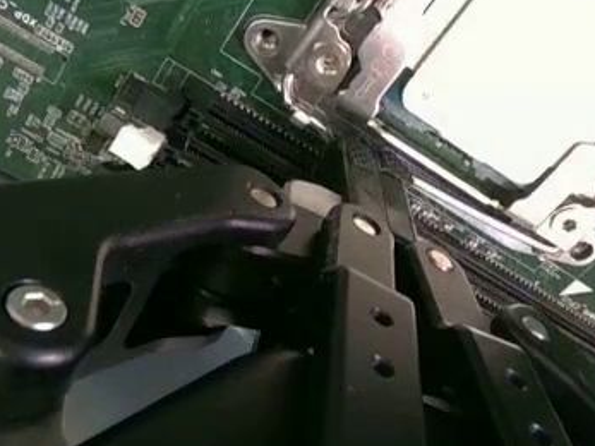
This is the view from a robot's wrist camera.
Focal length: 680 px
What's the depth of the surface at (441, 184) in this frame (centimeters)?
About 15.9 cm.
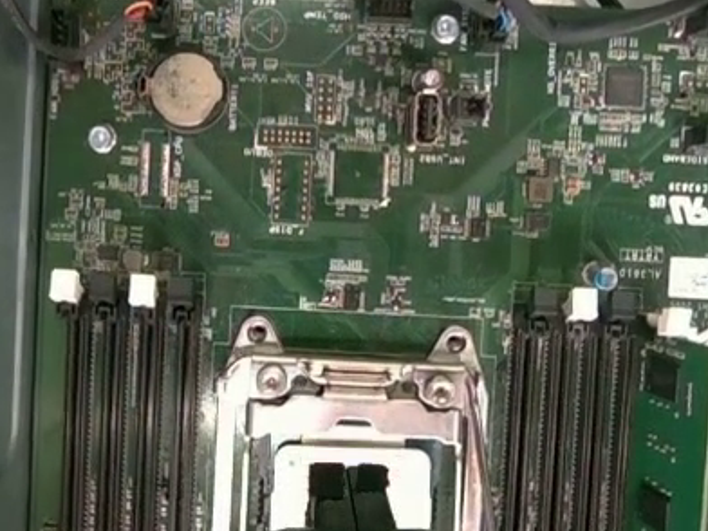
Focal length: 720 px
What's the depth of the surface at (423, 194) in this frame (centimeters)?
About 20.3 cm.
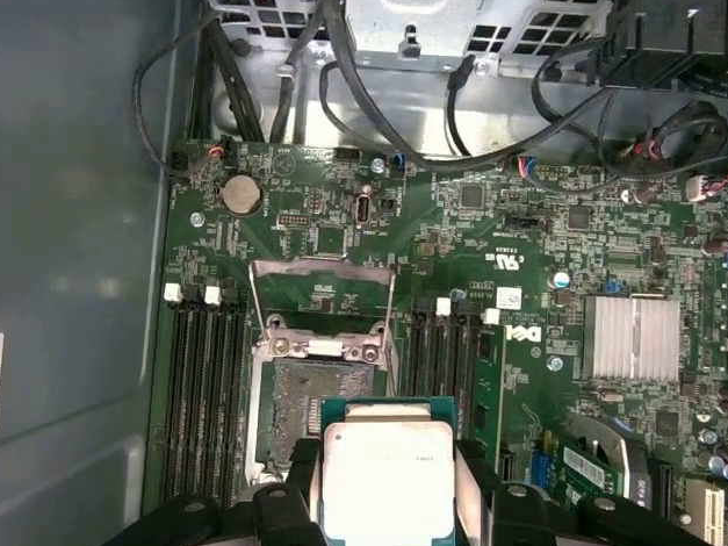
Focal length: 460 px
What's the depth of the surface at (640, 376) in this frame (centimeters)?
About 23.0 cm.
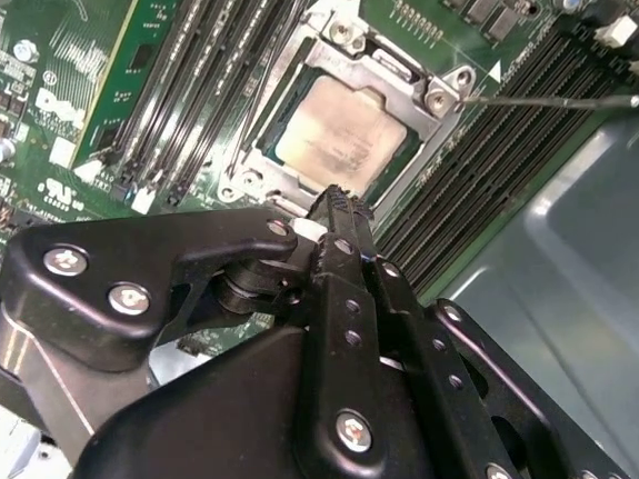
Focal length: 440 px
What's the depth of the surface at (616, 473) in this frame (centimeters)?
About 8.8 cm.
